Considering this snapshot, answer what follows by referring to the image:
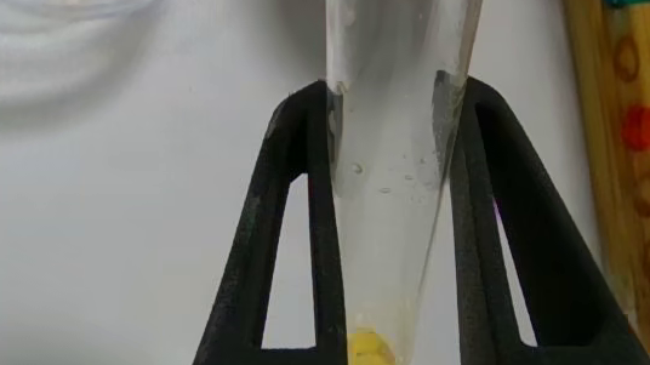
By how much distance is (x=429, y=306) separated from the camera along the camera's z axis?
28.5 cm

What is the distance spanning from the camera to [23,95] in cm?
20.0

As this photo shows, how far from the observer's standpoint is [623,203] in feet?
1.086

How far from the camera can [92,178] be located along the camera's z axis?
0.695ft

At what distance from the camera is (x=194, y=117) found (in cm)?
22.9

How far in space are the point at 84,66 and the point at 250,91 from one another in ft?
0.168

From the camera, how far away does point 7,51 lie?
0.198 metres

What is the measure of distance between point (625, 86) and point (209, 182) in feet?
0.620

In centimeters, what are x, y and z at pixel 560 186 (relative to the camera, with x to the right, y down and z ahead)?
(9.7, 0.1, 32.6)

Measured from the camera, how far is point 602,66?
319 millimetres

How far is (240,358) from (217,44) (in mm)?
152

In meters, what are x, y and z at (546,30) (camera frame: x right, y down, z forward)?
(0.090, -0.062, 0.317)

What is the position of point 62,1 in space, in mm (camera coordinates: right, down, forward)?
(-69, -47, 204)

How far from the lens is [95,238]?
8.39 inches

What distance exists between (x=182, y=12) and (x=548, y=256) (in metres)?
0.147

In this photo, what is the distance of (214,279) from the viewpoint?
0.770 ft

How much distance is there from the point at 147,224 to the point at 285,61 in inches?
2.63
